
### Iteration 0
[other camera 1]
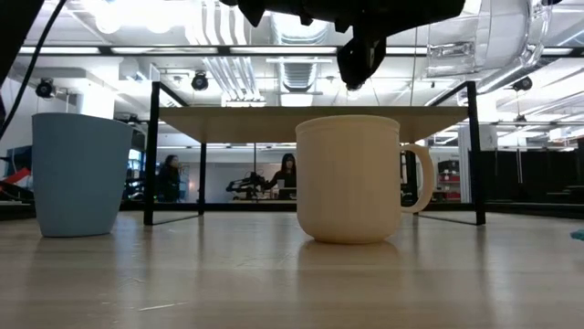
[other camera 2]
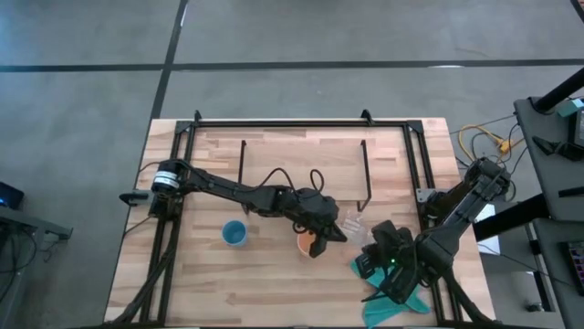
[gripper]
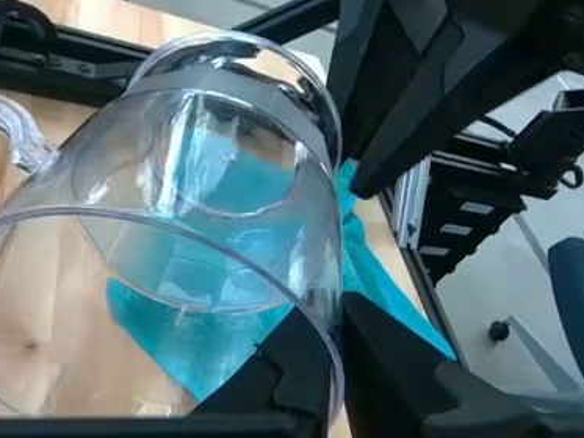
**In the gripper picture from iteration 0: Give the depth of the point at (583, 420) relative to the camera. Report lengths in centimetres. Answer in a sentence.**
The point at (583, 420) appears at a camera distance of 3.5 centimeters.


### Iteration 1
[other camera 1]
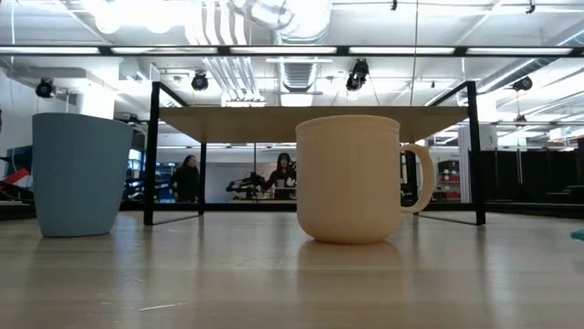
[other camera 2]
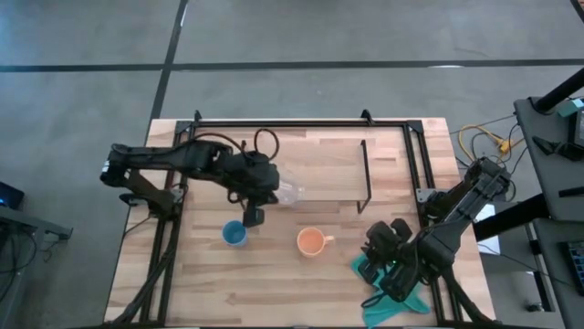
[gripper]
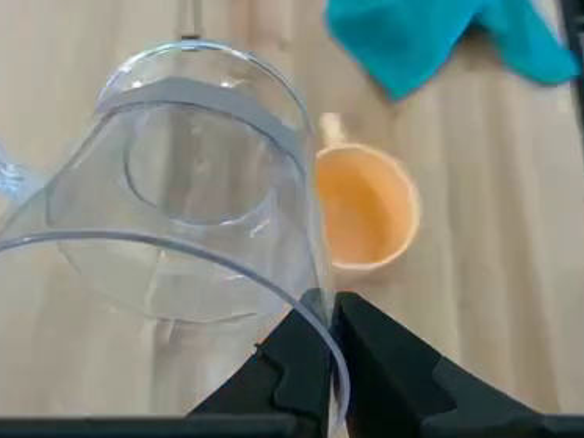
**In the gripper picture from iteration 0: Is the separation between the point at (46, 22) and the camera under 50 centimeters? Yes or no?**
Yes

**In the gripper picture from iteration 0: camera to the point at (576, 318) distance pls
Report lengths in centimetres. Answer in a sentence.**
The range from the camera to the point at (576, 318) is 120.4 centimeters.

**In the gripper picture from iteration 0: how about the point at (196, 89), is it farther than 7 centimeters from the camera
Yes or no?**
Yes

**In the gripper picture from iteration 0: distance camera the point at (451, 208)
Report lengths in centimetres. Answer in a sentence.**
The photo places the point at (451, 208) at a depth of 58.5 centimeters.

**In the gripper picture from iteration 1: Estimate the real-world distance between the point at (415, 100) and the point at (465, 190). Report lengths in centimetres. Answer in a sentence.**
A straight line from the point at (415, 100) to the point at (465, 190) would be 9.3 centimeters long.

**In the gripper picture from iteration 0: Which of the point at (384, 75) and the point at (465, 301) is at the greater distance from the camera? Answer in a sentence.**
Of the point at (384, 75) and the point at (465, 301), the more remote from the camera is the point at (465, 301).

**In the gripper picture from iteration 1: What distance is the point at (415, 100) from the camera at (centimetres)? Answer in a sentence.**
Seen from the camera, the point at (415, 100) lies at a depth of 46.5 centimeters.

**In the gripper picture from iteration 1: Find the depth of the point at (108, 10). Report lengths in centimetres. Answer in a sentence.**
Relative to the camera, the point at (108, 10) sits at a depth of 28.3 centimeters.

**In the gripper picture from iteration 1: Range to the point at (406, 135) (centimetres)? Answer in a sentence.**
In camera coordinates, the point at (406, 135) has a depth of 45.3 centimeters.

